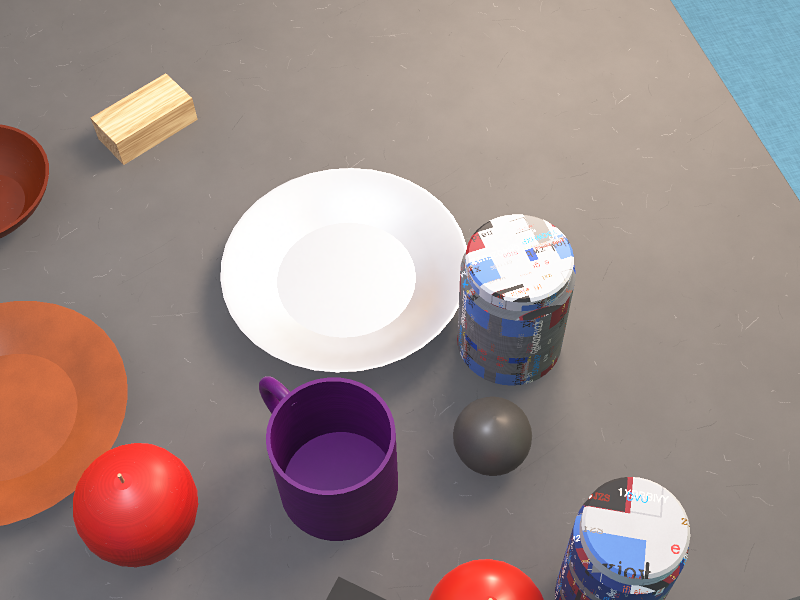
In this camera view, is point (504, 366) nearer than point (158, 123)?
Yes

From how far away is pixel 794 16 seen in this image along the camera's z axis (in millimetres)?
2173

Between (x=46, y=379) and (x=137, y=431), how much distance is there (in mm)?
87

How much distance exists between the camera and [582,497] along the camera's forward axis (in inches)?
30.83

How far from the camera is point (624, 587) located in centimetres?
62.5

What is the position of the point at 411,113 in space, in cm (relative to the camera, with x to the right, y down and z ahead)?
(1.1, -17.1, 99.1)

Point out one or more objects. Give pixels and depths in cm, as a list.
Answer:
- jar [625, 544]: 62.1 cm
- mug [332, 455]: 80.1 cm

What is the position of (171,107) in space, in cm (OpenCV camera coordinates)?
(-20.3, -17.1, 96.3)

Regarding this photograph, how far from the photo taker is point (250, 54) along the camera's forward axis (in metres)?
1.04

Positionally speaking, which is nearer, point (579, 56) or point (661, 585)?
point (661, 585)

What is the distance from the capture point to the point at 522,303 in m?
0.74

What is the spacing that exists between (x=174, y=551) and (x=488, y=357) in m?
0.26

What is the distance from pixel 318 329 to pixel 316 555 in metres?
0.18

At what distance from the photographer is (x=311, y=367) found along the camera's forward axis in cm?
81.9

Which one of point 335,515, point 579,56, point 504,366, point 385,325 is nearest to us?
point 335,515

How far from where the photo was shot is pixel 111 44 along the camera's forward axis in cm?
104.8

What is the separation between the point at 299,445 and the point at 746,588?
0.33 m

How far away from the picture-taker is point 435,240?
2.932 feet
